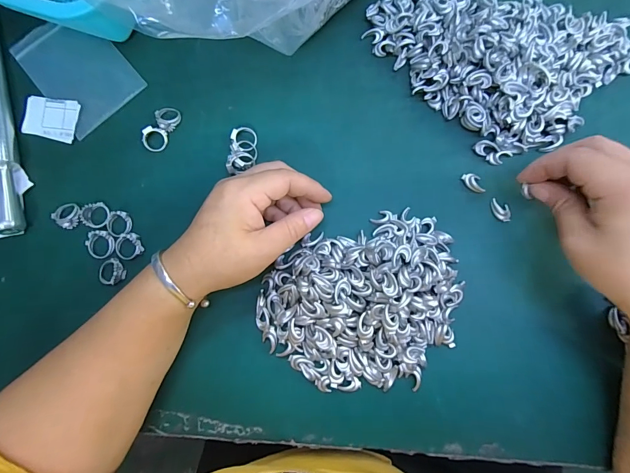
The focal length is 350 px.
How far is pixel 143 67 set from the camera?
317mm

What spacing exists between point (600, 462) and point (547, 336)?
8.9 cm

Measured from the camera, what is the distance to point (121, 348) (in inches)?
9.18

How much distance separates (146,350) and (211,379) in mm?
67

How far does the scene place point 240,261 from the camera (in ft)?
0.77

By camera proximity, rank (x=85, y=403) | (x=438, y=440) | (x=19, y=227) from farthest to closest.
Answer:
1. (x=19, y=227)
2. (x=438, y=440)
3. (x=85, y=403)

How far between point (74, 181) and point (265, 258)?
0.20 metres

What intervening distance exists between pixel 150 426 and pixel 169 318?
10.5 cm

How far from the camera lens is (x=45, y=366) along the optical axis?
246mm

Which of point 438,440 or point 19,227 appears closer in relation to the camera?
point 438,440

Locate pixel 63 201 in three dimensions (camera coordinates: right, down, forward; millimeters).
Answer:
(-226, -32, 311)

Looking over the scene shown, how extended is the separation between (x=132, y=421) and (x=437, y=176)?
29.8 cm

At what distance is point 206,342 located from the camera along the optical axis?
0.29m

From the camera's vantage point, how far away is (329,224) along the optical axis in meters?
0.29

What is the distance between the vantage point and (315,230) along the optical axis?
0.29 metres

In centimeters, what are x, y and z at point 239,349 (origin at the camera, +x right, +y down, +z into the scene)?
(-6.1, 9.1, 28.7)

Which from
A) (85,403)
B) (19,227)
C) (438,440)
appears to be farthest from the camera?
(19,227)

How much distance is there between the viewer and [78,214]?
1.000ft

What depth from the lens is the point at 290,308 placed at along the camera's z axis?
28.2cm

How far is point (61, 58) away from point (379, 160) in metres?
0.32

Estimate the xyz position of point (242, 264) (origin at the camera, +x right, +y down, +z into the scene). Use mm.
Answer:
(-49, 18, 236)

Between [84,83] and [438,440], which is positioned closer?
[438,440]
